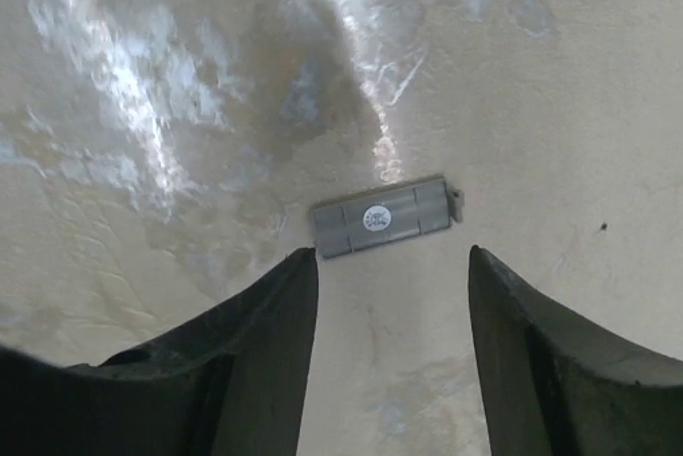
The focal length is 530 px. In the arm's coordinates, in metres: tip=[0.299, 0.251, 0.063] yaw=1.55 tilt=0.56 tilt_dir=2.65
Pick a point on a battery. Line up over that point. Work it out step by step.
Battery: pixel (356, 223)
Going straight down, the gripper lands at: (351, 187)
Gap right in the image: about 0.002 m
Gap up in the image: about -0.016 m
Image right, in the arm's axes = (cos(yaw), sin(yaw)) = (cos(1.55), sin(1.55)) = (0.021, 1.000)
Image up, in the arm's axes = (-sin(yaw), cos(yaw)) = (-1.000, 0.021)
Move = gap right * image right + gap up * image up = 0.002 * (0.021, 1.000) + (-0.016) * (-1.000, 0.021) = (0.016, 0.002) m
Goal = tip + move = (0.299, 0.251) + (0.016, 0.002) = (0.315, 0.253) m
Length of the move = sqrt(0.016^2 + 0.002^2) = 0.016 m
Lined up already (within 0.02 m)? 0.016 < 0.02, so yes
